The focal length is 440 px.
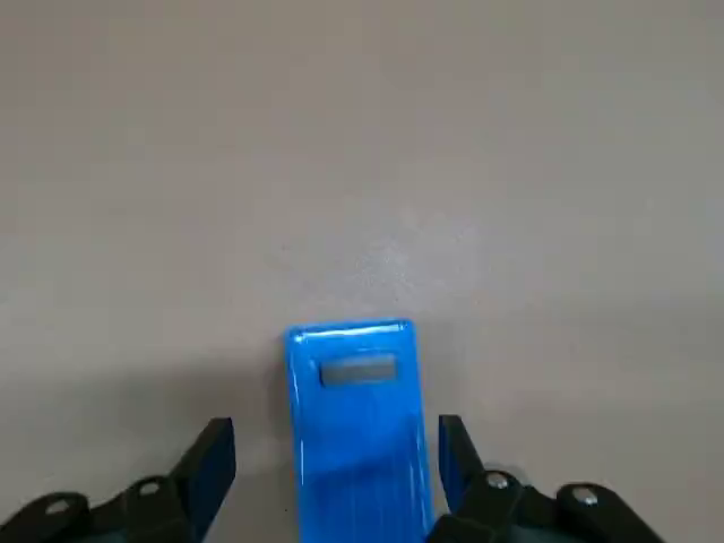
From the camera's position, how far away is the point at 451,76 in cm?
22.7

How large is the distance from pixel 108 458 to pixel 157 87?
17.4cm

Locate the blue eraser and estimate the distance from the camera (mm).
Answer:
(360, 430), 162 mm

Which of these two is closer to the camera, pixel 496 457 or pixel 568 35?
pixel 496 457

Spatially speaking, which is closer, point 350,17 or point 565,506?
point 565,506

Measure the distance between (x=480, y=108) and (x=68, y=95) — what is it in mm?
203

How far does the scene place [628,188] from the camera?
0.743 feet

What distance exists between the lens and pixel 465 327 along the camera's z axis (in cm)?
21.0

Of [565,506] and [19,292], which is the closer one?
[565,506]

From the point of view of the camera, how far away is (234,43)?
0.720 ft

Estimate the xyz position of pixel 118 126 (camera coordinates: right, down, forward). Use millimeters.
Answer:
(-118, -71, 209)

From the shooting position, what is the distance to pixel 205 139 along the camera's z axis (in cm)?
21.2

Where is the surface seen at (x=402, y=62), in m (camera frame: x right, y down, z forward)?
(0.020, -0.109, 0.225)

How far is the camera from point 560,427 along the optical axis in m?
0.207

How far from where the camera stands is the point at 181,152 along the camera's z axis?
0.210m

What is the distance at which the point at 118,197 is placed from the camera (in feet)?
0.672

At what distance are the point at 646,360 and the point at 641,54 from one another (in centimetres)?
16.4

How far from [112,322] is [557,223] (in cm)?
21.8
